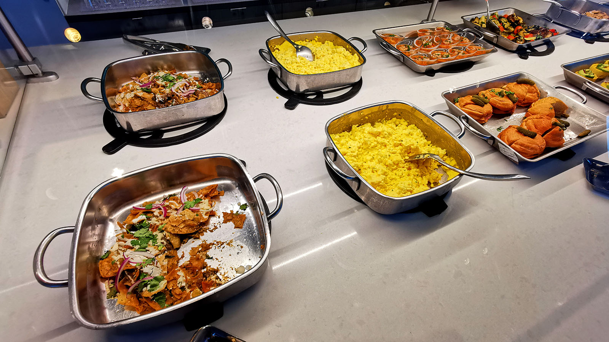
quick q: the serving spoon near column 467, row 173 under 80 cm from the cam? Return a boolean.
True

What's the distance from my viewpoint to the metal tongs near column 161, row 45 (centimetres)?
Somewhere near 91.0 cm.

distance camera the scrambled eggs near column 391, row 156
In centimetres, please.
About 63.9 cm.

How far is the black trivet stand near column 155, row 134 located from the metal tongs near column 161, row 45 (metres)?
~0.349 m

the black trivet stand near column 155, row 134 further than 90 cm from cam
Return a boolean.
False

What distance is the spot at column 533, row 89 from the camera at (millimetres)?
Looks like 840 mm.

